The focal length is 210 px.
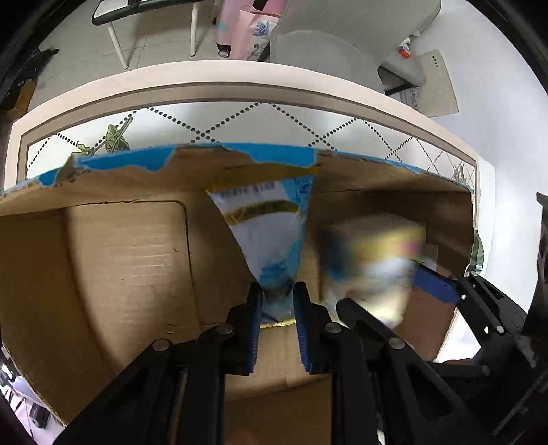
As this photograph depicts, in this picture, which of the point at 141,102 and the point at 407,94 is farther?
the point at 407,94

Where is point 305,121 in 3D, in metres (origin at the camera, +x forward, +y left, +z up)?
(0.171, -0.027, 0.101)

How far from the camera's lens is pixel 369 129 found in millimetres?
194

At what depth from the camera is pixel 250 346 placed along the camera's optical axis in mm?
72

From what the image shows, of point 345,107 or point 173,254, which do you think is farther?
point 345,107

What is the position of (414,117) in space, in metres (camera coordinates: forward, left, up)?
(0.213, -0.195, 0.161)

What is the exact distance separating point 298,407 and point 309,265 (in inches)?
6.80

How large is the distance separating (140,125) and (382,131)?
245 mm

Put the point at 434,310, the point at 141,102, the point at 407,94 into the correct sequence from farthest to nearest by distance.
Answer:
the point at 407,94 > the point at 434,310 > the point at 141,102

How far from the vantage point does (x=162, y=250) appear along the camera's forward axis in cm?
14.4

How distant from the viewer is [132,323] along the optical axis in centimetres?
14.2

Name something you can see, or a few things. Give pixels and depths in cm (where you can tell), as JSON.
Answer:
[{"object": "open cardboard box", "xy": [113, 259], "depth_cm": 13.0}, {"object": "pink bag", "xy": [247, 30]}, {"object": "white patterned table", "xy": [239, 119], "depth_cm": 15.4}]

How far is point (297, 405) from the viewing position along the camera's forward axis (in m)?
0.18

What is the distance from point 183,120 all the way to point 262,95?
0.07 m

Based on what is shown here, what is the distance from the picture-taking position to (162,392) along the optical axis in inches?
1.80

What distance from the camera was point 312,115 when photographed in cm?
17.2

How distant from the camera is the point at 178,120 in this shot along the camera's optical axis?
5.43 inches

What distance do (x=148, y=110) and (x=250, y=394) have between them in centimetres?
31.0
